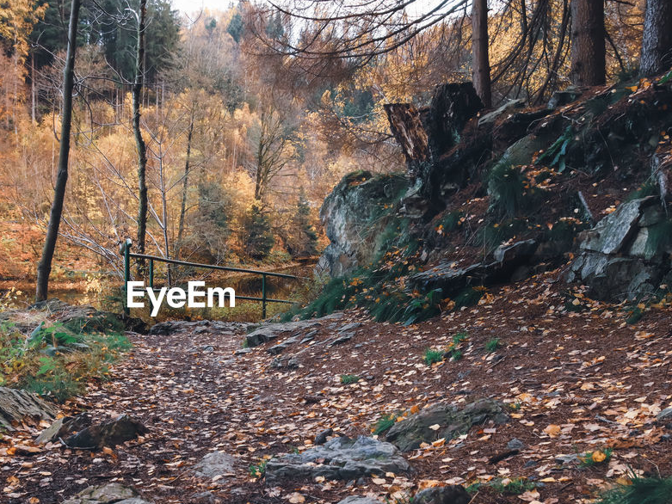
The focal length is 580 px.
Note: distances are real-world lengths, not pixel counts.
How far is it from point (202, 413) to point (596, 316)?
3.66 meters

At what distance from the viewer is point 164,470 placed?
375cm

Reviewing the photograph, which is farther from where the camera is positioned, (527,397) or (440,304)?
(440,304)

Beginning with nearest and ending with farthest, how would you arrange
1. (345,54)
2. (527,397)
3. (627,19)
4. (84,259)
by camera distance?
(527,397) → (345,54) → (627,19) → (84,259)

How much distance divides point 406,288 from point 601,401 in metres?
3.79

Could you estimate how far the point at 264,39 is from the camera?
349 inches

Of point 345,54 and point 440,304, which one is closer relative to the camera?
point 440,304

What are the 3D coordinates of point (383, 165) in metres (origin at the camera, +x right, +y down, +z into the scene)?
(1.07, -2.04, 14.36)

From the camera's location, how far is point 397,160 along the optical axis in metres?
13.3

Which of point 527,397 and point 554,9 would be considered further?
point 554,9

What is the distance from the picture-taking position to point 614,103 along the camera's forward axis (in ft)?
23.5

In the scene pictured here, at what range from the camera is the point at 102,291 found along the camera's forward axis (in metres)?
11.4

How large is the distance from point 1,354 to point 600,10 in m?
8.39

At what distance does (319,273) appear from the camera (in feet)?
37.4

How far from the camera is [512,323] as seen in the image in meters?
5.83

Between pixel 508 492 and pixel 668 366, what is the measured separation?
1.88m

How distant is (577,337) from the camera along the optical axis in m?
5.13

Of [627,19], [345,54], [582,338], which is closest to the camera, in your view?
[582,338]

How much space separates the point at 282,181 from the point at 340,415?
2744 centimetres

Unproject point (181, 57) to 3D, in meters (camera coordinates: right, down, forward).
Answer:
(-6.37, -7.91, 23.75)

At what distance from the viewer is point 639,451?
2.89m

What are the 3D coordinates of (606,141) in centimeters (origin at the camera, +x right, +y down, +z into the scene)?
(295, -120, 698)

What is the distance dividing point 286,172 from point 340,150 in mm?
19561
